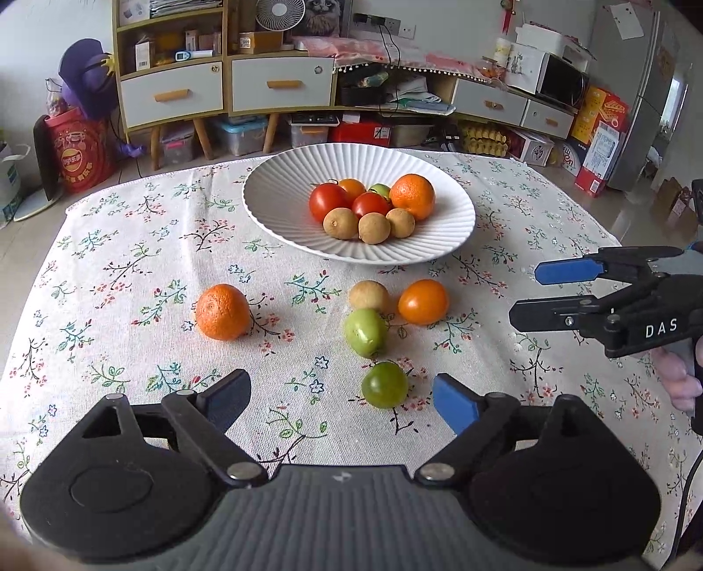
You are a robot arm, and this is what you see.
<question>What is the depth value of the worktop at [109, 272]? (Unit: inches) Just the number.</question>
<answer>9.4</answer>
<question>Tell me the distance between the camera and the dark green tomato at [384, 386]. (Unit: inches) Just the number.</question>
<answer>7.0</answer>
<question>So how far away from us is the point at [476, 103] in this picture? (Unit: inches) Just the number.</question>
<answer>46.3</answer>
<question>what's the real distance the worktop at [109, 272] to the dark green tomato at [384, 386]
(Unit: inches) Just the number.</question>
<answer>9.9</answer>
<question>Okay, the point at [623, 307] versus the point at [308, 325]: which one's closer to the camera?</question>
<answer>point at [623, 307]</answer>
